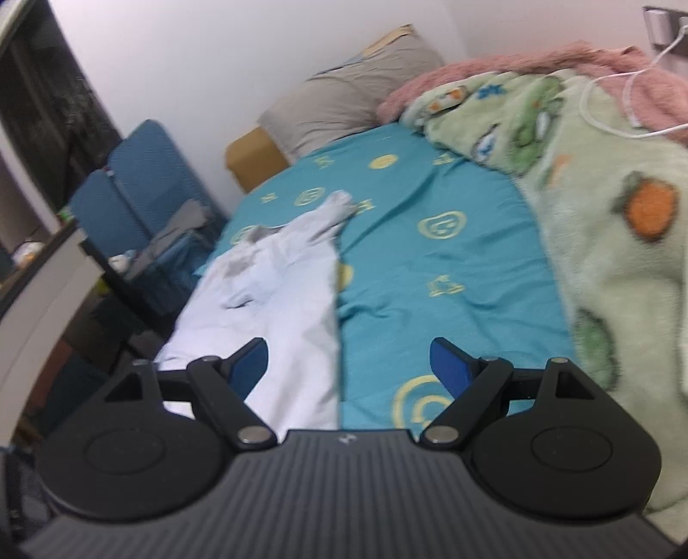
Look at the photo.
(1) From the viewpoint of this shot, is the point at (579,437) under 2.9 cm away?
(a) Yes
(b) No
Solution: (b)
(2) Is the separation between the point at (293,337) and the camera under 90 cm?
(a) No
(b) Yes
Solution: (b)
(3) The point at (241,73) and the point at (293,337): distance?
(a) 62 cm
(b) 118 cm
Solution: (b)
(4) How far do you reckon the point at (370,353) is from the point at (535,325)?
(a) 9 cm
(b) 18 cm
(c) 4 cm
(d) 37 cm
Solution: (b)
